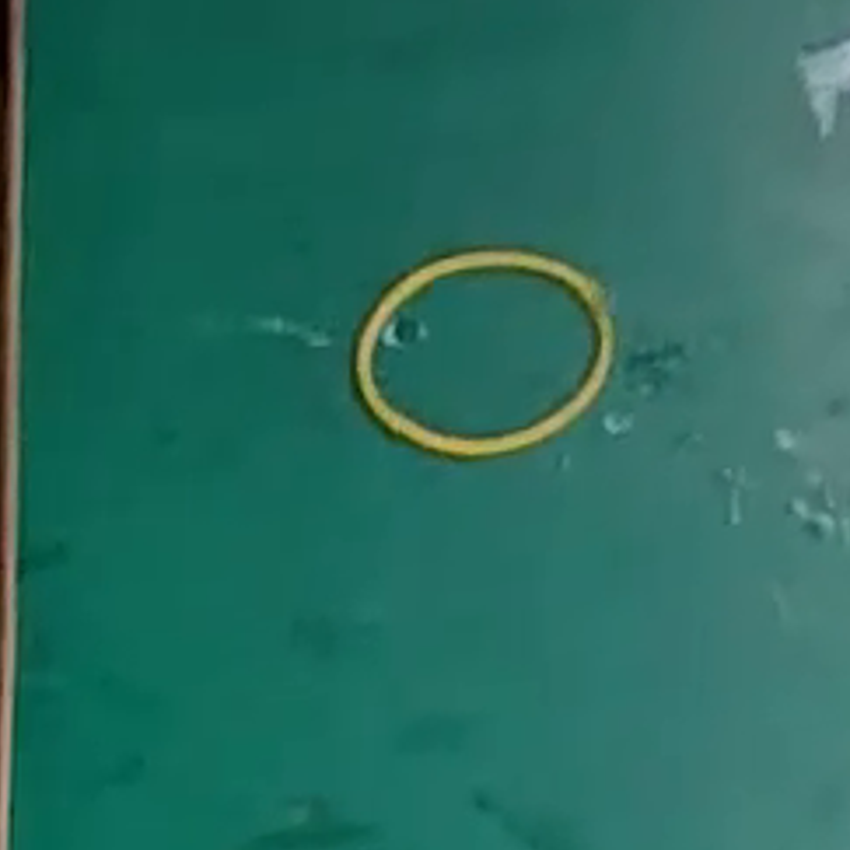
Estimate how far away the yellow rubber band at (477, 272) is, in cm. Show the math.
Endpoints: (349, 356), (616, 356)
Real size ~ 4.9 cm
Apparent size = 616 - 349 = 267 px
Focal length ~ 2130 px
Depth = focal length * real size / apparent size = 2130 * 4.9 / 267 = 39.1 cm
